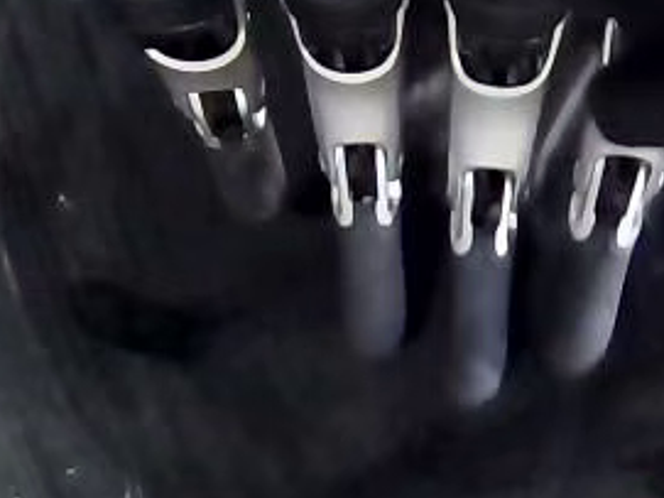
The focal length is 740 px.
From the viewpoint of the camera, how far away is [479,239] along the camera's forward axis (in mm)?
132

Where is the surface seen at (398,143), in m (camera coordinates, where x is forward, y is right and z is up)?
(0.146, 0.013, 0.020)

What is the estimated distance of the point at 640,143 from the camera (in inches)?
2.84

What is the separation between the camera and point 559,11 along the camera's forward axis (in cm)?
9.1

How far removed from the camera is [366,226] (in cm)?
13.7

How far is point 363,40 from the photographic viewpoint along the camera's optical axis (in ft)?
0.394

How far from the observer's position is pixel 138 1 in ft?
0.354

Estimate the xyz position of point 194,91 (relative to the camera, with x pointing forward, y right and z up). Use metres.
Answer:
(0.136, -0.021, 0.025)

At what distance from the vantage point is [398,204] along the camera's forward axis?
5.60 inches

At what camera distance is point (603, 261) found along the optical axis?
120mm

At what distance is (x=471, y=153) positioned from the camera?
13.2 cm
